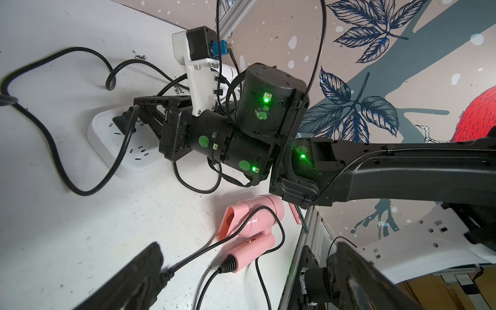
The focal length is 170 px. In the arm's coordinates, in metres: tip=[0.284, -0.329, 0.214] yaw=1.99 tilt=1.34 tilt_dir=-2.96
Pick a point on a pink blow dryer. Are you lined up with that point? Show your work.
Pink blow dryer: pixel (257, 230)
Spot straight below the gripper: (120, 291)
Gap right in the picture ≈ 0.184 m
Gap up in the picture ≈ 0.101 m
Picture right, in the arm's axes = (cos(yaw), sin(yaw)) = (cos(1.99), sin(1.99)) = (-0.407, 0.913)
Picture up, in the arm's axes = (-sin(yaw), cos(yaw)) = (-0.913, -0.407)
Move = gap right * picture right + gap up * picture up = 0.184 * (-0.407, 0.913) + 0.101 * (-0.913, -0.407) = (-0.167, 0.127) m
Target = tip + move = (0.284, -0.329) + (-0.167, 0.127) = (0.117, -0.202) m
Distance to move = sqrt((-0.167)^2 + 0.127^2) = 0.210 m
Lined up (within 0.02 m)? 0.210 >= 0.02, so no
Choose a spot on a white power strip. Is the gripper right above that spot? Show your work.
White power strip: pixel (142, 159)
Spot straight below the gripper: (120, 291)
Gap right in the picture ≈ -0.046 m, after correcting for the viewing angle (in raw pixels, the point is right of the landing spot)
Gap up in the picture ≈ 0.135 m
Picture right, in the arm's axes = (cos(yaw), sin(yaw)) = (cos(1.99), sin(1.99)) = (-0.407, 0.913)
Picture up, in the arm's axes = (-sin(yaw), cos(yaw)) = (-0.913, -0.407)
Move = gap right * picture right + gap up * picture up = -0.046 * (-0.407, 0.913) + 0.135 * (-0.913, -0.407) = (-0.105, -0.097) m
Target = tip + move = (0.284, -0.329) + (-0.105, -0.097) = (0.179, -0.426) m
Distance to move = sqrt((-0.105)^2 + (-0.097)^2) = 0.143 m
Lined up (within 0.02 m)? 0.143 >= 0.02, so no
